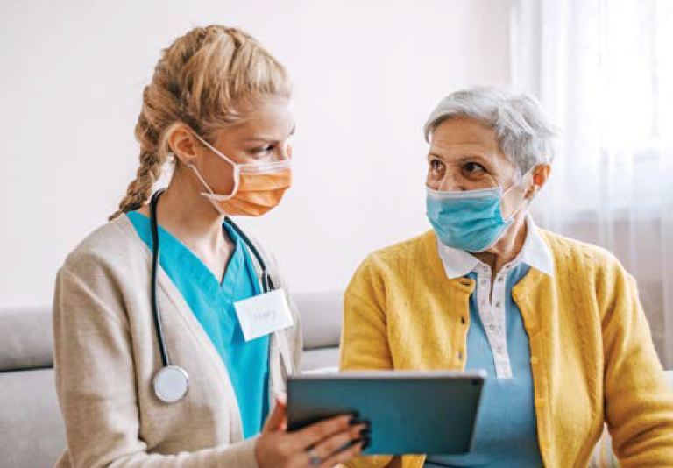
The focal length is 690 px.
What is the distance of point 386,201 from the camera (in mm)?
2822

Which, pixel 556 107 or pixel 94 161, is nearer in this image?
pixel 94 161

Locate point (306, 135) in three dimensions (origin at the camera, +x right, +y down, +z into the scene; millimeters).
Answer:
(-116, -380, 2670)

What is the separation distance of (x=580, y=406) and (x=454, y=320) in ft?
1.03

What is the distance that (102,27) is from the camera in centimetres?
231

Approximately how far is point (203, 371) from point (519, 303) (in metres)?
0.70

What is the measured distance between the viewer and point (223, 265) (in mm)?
1403

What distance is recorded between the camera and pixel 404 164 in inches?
113

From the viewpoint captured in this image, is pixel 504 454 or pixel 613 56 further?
pixel 613 56

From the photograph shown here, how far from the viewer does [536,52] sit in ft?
9.41

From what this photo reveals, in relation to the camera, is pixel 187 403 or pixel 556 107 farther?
pixel 556 107

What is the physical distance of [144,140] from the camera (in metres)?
1.37

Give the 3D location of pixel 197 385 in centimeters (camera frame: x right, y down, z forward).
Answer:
(-24, 26, 119)

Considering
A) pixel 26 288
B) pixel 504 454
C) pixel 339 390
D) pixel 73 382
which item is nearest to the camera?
pixel 339 390

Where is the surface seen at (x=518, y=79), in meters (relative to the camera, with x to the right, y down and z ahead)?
(0.77, -0.66, 2.94)

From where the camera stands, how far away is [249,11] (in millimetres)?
2549

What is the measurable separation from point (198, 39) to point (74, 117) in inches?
45.7

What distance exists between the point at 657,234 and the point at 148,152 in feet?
5.86

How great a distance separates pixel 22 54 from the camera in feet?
7.18

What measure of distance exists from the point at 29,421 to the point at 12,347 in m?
0.22

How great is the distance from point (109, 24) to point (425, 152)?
4.36 ft

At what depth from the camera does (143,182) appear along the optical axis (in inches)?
55.7

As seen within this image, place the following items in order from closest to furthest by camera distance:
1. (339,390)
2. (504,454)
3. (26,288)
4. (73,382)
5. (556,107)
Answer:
1. (339,390)
2. (73,382)
3. (504,454)
4. (26,288)
5. (556,107)
